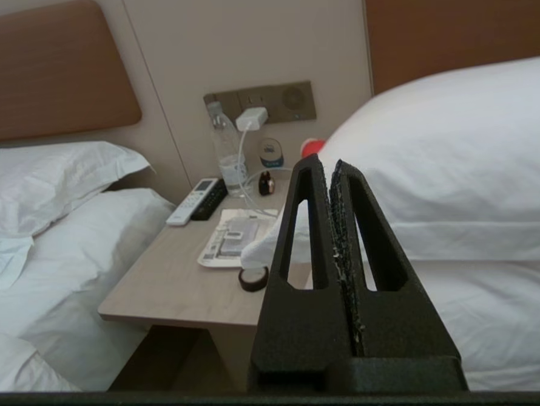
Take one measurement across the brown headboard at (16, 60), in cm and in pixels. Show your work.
Actual size ≈ 34.3 cm
Opposite edges: (10, 14), (27, 137)
Size in the image = √((27 − 10)² + (137 − 14)²) = 124 px
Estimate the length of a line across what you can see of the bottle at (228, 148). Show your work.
Actual size ≈ 24.8 cm
Opposite edges: (216, 101), (241, 196)
Size in the image = √((241 − 216)² + (196 − 101)²) = 98 px
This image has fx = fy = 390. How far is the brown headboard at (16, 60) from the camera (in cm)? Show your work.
Distance = focal length × actual size ÷ size in the image = 390 × 34.3 ÷ 124 = 107.9 cm
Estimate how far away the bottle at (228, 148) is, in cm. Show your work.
Distance = focal length × actual size ÷ size in the image = 390 × 24.8 ÷ 98 = 98.7 cm
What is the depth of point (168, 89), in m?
0.989
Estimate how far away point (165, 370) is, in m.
1.217
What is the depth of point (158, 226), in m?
0.998
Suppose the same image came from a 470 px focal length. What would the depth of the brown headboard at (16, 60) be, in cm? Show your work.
Distance = focal length × actual size ÷ size in the image = 470 × 34.3 ÷ 124 = 130.0 cm
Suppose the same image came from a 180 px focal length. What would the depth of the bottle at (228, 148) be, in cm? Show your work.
Distance = focal length × actual size ÷ size in the image = 180 × 24.8 ÷ 98 = 45.6 cm
